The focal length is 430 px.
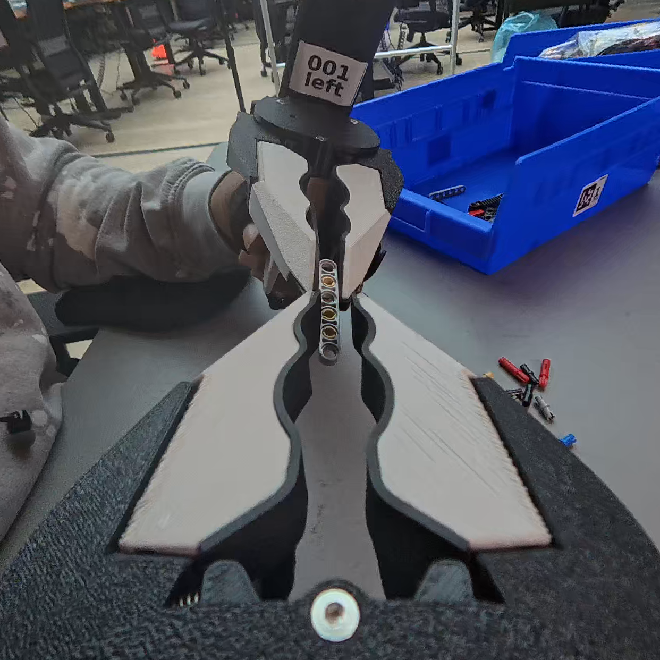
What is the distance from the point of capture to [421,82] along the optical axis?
3.710 meters

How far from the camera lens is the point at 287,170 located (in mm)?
203

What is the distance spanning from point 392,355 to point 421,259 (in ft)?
1.016

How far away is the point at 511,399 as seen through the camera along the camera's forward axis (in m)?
0.089

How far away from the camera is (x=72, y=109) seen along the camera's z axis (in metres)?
3.678

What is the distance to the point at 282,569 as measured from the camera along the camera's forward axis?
0.666 feet

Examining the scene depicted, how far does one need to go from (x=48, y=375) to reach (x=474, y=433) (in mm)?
321

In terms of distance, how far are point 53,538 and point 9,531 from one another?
23.1cm

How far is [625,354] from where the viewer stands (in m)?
0.282

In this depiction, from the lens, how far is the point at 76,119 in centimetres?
324.6

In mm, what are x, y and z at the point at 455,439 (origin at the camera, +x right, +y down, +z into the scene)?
(24, 21, 80)

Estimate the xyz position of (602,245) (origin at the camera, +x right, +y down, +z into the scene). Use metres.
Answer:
(0.248, -0.076, 0.382)

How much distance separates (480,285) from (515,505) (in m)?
0.312

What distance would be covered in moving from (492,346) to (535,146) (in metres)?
0.384

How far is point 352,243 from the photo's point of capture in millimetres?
175

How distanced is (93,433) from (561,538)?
291 mm

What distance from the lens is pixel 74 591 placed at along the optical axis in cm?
5.8

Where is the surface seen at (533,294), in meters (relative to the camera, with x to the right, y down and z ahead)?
(0.165, -0.028, 0.340)
